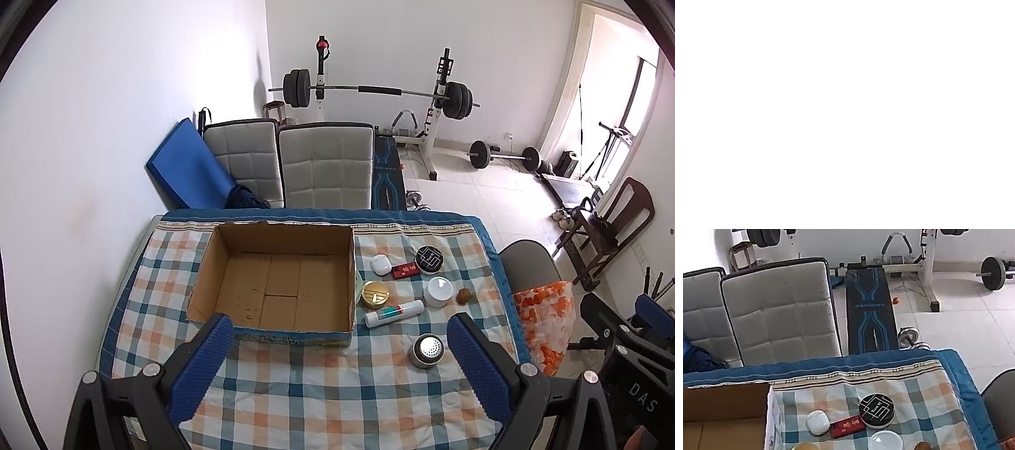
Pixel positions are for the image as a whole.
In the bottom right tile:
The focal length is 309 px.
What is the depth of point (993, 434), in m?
0.616
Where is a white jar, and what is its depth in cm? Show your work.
Location: (885, 448)
Edge pixels: (868, 449), (903, 449)
Span in pixels = 903 - 868 = 35 px
True span ≈ 6.7 cm
Distance from the camera = focal length · true span / span in pixels = 309 · 6.7 / 35 = 59.2 cm
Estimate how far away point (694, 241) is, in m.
1.363
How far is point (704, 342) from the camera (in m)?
1.128
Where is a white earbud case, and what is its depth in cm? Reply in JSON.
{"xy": [817, 421], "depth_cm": 62.7}
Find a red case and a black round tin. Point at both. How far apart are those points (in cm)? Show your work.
Red case: pixel (847, 427), depth ≈ 62.1 cm
Black round tin: pixel (877, 412), depth ≈ 63.3 cm
Difference across the image ≈ 6.7 cm
Depth difference = 63.3 - 62.1 = 1.2 cm
Straight-line distance = √(difference across the image² + depth difference²) = √(6.7² + 1.2²) = 6.8 cm
